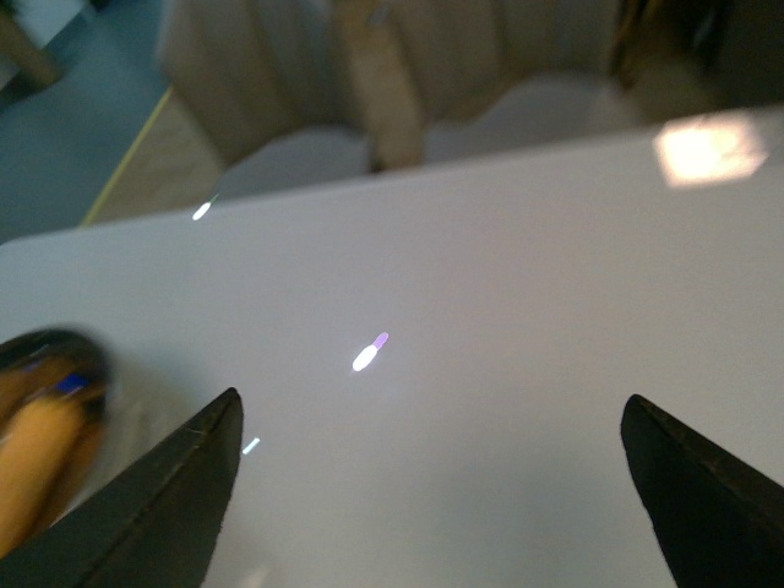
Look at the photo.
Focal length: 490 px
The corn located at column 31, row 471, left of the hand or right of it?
Easy: left.
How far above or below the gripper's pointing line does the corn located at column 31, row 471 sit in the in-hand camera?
Should be 25.6 cm down.
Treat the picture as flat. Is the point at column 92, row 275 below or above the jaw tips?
The point at column 92, row 275 appears above the jaw tips in the picture.
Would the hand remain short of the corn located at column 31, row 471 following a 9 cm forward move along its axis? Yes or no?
Yes
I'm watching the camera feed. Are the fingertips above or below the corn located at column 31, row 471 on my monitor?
In the photo, the fingertips are above the corn located at column 31, row 471.
